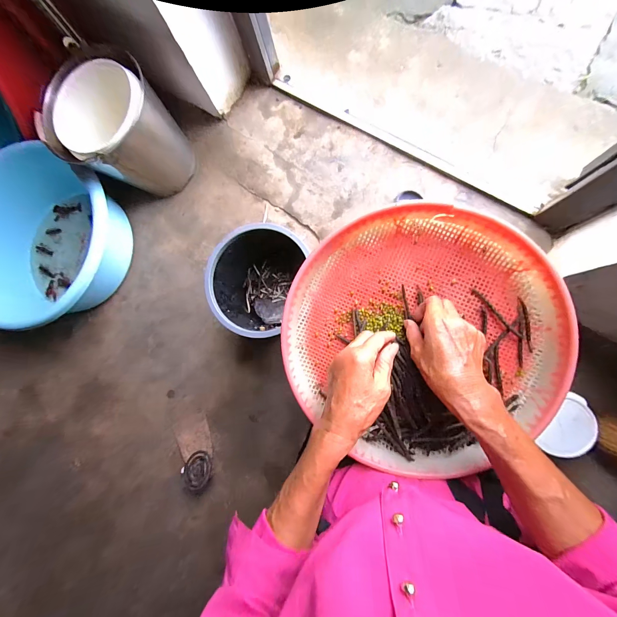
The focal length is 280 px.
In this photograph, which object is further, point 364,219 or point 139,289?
point 139,289

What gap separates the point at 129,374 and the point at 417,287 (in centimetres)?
106.4

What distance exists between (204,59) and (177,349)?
0.864 metres

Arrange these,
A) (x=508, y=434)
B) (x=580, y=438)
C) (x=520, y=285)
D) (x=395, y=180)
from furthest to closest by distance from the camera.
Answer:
1. (x=395, y=180)
2. (x=580, y=438)
3. (x=520, y=285)
4. (x=508, y=434)

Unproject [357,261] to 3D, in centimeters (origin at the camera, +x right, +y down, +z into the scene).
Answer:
(7.3, -7.0, 41.0)

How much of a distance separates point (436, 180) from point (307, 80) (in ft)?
1.759

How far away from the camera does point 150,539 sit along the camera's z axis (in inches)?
35.20

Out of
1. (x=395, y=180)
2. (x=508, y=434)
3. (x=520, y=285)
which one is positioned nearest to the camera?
(x=508, y=434)

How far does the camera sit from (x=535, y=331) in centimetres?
36.2

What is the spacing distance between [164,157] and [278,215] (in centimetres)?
38.2

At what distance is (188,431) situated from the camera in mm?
881

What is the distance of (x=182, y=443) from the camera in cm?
86.8

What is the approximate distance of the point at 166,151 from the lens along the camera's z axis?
841mm

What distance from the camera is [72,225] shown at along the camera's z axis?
41.81 inches

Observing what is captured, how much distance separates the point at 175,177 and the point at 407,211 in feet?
2.809

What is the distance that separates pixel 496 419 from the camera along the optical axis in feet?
0.918

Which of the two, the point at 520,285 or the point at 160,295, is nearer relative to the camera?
the point at 520,285

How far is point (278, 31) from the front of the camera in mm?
975

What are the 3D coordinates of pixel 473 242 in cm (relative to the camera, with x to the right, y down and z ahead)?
(22.1, -8.8, 37.0)

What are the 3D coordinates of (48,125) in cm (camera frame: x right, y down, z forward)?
(-68.1, -48.0, 72.4)

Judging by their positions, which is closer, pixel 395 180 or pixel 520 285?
pixel 520 285

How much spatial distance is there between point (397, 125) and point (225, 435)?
3.608 feet

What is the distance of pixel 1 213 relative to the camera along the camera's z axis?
93.8 cm
